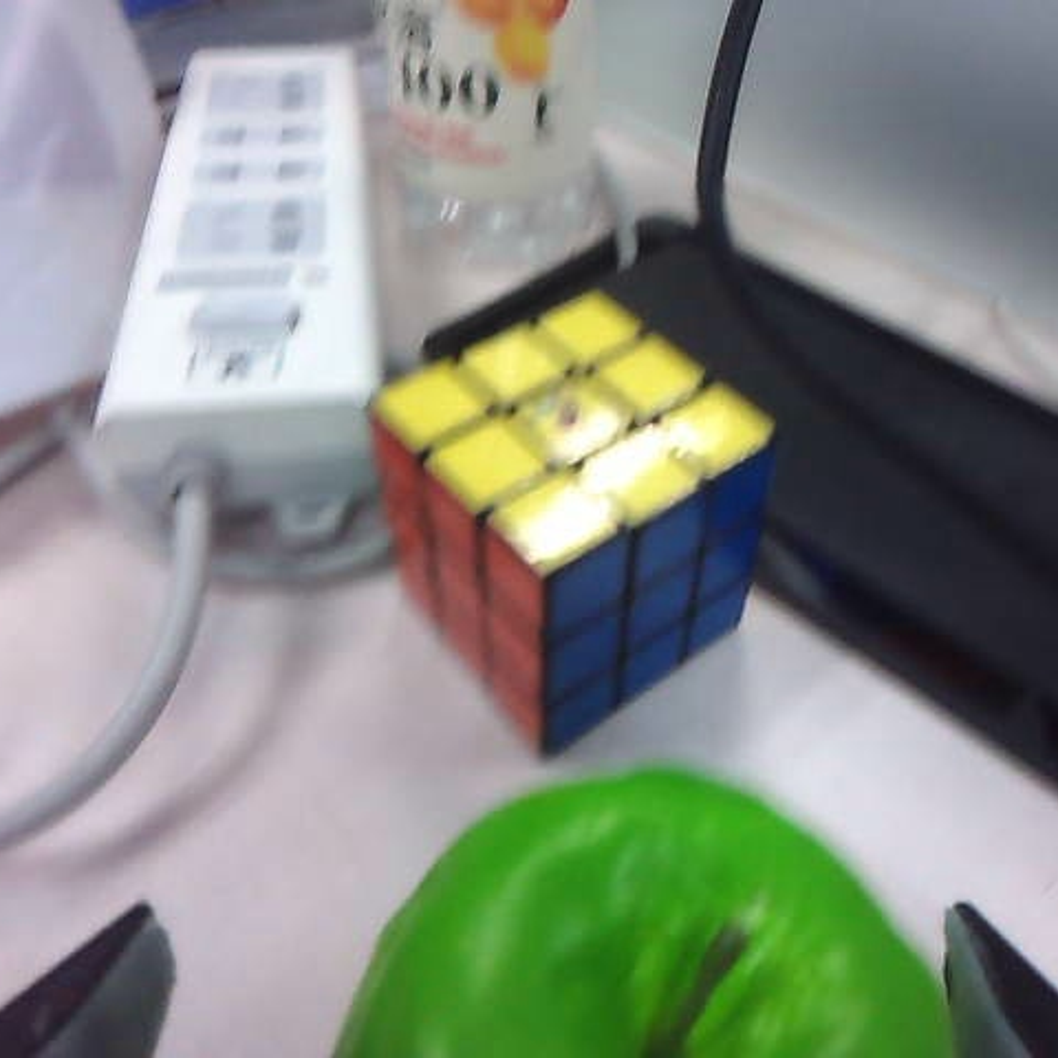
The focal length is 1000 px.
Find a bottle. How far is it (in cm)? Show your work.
Location: (490, 76)
Opposite edges: (395, 131), (591, 131)
Span in pixels = 591 - 395 = 196 px
True span ≈ 5.8 cm
Depth = focal length · true span / span in pixels = 1000 · 5.8 / 196 = 29.6 cm
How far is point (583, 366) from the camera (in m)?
0.201
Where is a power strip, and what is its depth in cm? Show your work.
Location: (245, 364)
Opposite edges: (135, 270), (373, 284)
Span in pixels = √((373 - 135)² + (284 - 270)²) = 238 px
True span ≈ 5.5 cm
Depth = focal length · true span / span in pixels = 1000 · 5.5 / 238 = 23.1 cm
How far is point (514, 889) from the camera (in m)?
0.120
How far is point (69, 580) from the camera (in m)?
0.230
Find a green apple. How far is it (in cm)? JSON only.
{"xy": [642, 913], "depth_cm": 11.8}
